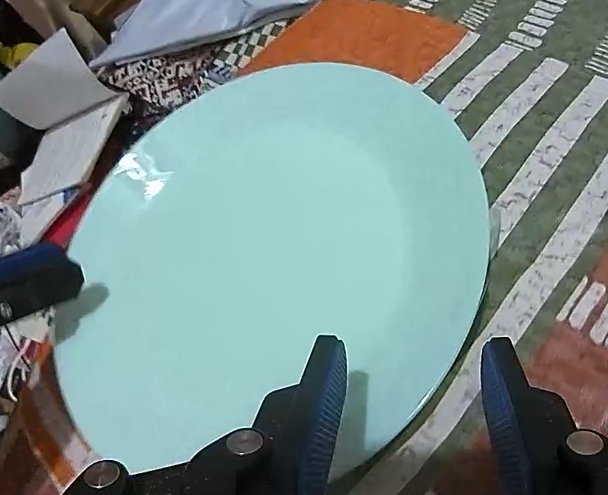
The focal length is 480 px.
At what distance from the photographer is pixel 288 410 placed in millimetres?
92

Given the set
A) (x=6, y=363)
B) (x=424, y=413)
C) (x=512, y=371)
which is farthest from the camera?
(x=6, y=363)

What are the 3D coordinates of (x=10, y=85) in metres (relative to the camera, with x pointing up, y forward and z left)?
(0.216, 0.560, 0.428)

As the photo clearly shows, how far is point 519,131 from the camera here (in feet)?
0.534

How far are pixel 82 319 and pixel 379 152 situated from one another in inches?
5.51

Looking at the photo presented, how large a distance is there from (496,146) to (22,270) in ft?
0.639

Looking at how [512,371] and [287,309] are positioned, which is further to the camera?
[287,309]

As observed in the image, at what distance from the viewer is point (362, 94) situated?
0.181 metres

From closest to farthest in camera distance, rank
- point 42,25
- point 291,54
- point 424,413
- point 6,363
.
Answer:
1. point 424,413
2. point 291,54
3. point 6,363
4. point 42,25

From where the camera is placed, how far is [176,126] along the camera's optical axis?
0.214 metres

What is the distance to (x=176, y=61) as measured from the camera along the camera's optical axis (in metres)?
0.608

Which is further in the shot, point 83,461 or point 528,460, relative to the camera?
point 83,461

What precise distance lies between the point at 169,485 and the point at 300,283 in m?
0.091

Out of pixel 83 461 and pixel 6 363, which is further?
pixel 6 363

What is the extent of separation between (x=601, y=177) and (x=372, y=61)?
0.122m

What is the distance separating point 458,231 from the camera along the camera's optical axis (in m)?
0.140

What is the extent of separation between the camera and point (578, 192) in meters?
0.140

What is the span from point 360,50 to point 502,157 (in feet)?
0.332

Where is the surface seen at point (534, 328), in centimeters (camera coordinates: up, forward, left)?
(-2.4, 12.4, -6.5)

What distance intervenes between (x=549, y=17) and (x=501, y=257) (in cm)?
13.1

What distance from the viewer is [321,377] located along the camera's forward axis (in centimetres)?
10.1

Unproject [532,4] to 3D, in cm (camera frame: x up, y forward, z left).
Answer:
(12.1, 19.5, -10.6)

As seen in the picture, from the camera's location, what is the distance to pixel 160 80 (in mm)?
605
